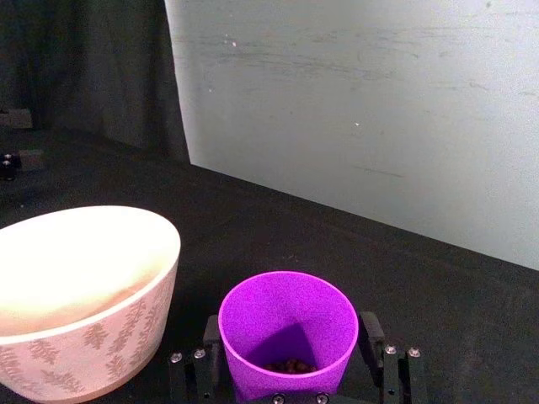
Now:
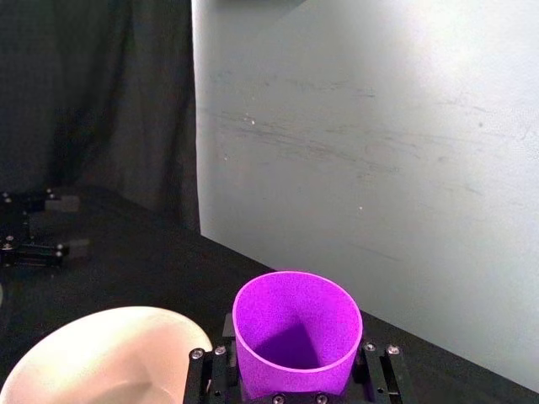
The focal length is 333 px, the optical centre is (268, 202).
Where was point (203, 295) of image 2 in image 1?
[187, 211]
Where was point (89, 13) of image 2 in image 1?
out of view
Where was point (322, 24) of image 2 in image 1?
out of view
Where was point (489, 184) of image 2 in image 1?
[498, 76]
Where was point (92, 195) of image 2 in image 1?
[68, 136]
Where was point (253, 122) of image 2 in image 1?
[234, 44]
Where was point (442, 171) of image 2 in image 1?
[444, 68]
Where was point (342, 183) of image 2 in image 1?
[335, 98]
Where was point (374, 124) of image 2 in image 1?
[366, 24]
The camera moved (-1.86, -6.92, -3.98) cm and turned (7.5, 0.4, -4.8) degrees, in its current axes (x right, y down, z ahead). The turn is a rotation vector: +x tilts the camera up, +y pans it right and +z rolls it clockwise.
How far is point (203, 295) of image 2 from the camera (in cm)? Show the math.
Match in image 1: (187, 211)
Lens distortion: small
With the camera's turn undone = (187, 211) rotated by (-7.5, -0.4, 4.8) degrees = (181, 248)
Shift in y = 248 - 295 = -47 px
Pixels from centre = 248 - 202 = 46 px
Depth = (focal length × move down - pixels from centre × move ahead) / shift = (333 × (-6.92) - 46 × (-3.98)) / (-47) = (-2304.36 - (-183.08)) / (-47) = -2121.28 / (-47) = 45.1 cm
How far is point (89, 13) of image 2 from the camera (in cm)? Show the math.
Match in image 1: out of view, so can't triangulate
Depth by eye ≈ 74.6 cm
